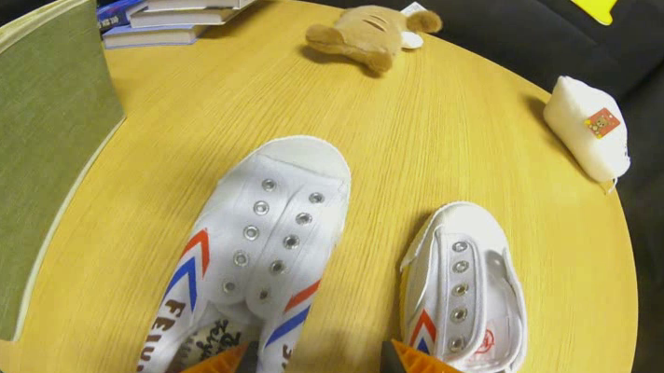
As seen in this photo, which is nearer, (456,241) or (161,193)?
(456,241)

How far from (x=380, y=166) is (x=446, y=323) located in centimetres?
16.8

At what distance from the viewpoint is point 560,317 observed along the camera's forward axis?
214mm

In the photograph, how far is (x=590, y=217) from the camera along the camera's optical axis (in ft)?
1.028

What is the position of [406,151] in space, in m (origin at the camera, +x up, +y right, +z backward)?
(0.041, 0.073, -0.296)

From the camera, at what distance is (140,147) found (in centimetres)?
24.3

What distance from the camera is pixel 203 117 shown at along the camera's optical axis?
0.276m

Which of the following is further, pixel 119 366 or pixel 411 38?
pixel 411 38

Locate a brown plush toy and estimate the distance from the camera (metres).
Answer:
(370, 33), 0.340 metres

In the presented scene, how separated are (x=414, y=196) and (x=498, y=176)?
0.123 metres

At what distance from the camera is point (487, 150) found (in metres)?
0.330

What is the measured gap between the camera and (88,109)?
0.633 feet

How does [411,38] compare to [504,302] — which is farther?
[411,38]

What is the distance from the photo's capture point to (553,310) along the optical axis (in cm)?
21.8

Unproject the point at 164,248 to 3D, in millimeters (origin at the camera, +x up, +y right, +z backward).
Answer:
(-47, -121, -193)

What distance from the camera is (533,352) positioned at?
0.189m

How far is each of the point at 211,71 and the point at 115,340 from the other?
0.332 m

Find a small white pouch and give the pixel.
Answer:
(588, 126)

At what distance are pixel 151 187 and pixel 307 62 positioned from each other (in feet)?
0.859

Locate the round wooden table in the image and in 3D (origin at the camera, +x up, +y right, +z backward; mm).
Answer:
[435,112], at (107, 124, -350)
